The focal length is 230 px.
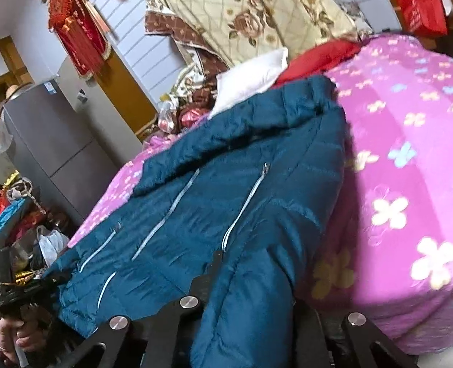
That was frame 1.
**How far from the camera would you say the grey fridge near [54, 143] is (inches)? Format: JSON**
{"result_in": 51.3}

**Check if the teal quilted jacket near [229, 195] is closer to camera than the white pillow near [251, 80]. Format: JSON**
{"result": true}

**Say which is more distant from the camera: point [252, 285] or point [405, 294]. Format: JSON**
{"result": "point [405, 294]"}

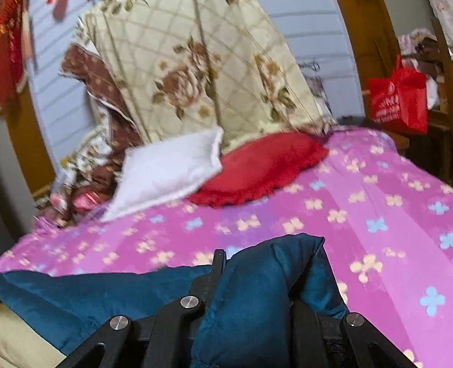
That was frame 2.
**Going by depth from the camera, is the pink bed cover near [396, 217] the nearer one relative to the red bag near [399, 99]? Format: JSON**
{"result": true}

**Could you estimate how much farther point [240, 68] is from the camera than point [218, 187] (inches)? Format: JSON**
{"result_in": 11.6}

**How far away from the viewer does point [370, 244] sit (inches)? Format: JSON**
{"result_in": 11.0}

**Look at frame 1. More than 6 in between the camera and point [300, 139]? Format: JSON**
{"result": true}

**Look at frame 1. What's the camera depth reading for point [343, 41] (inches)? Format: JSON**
{"result_in": 28.9}

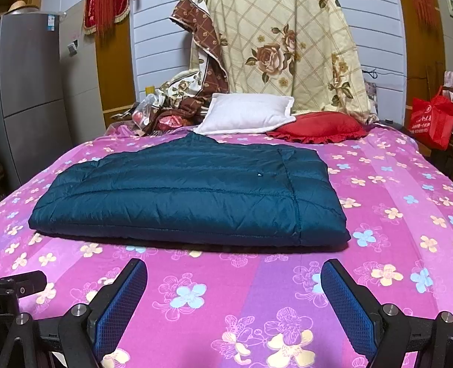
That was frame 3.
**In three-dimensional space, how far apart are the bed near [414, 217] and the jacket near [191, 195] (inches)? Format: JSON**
{"result_in": 15.1}

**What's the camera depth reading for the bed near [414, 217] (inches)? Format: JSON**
{"result_in": 12.0}

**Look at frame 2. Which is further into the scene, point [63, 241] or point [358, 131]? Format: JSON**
{"result": "point [358, 131]"}

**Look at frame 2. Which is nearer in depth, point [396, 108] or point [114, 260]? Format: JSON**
{"result": "point [114, 260]"}

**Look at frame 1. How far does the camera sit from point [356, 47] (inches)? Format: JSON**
{"result_in": 27.8}

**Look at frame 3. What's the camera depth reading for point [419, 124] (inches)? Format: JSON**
{"result_in": 36.0}

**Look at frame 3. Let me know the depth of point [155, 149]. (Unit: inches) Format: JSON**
{"result_in": 17.2}

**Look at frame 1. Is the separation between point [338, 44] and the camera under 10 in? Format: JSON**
{"result": false}

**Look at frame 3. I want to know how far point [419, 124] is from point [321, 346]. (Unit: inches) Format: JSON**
{"result_in": 53.2}

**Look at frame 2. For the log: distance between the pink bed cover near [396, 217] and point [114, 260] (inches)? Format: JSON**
{"result_in": 21.7}

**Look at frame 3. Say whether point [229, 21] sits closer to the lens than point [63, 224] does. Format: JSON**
{"result": false}

